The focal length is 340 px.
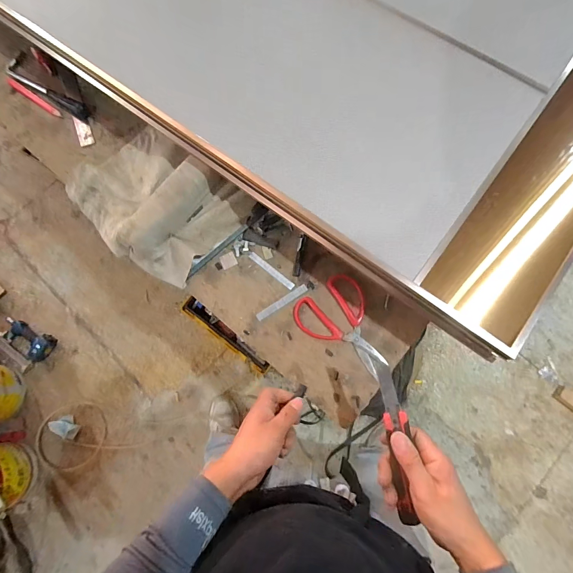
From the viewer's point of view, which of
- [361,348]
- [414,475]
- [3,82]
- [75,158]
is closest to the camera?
[414,475]

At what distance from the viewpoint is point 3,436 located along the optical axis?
140.2 centimetres

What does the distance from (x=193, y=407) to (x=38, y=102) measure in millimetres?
1146

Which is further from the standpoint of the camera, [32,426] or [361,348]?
[32,426]

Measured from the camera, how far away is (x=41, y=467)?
1.41m

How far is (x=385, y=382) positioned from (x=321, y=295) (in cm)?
20.8

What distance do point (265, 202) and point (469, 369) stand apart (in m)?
1.28

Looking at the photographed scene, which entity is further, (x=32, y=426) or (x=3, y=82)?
(x=32, y=426)

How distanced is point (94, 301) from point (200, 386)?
630 mm

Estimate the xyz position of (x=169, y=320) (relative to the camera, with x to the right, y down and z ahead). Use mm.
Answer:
(-517, 151, 1495)

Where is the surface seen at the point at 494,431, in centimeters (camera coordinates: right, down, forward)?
(84.2, 58.5, 136.6)

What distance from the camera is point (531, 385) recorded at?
1.40m

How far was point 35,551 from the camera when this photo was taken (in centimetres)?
132.5

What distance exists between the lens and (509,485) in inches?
51.81

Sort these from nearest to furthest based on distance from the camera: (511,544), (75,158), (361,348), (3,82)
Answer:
(361,348) < (75,158) < (3,82) < (511,544)

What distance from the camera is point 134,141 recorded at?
707 mm

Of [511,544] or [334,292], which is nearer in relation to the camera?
[334,292]

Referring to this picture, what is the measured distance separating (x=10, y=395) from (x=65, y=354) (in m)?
0.24

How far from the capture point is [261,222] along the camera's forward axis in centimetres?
64.1

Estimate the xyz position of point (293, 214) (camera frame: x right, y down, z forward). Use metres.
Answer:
(0.011, -0.113, 0.529)

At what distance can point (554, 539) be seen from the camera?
1.27 meters

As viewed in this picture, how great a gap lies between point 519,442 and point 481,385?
0.25m

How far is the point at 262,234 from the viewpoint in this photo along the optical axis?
2.097 feet
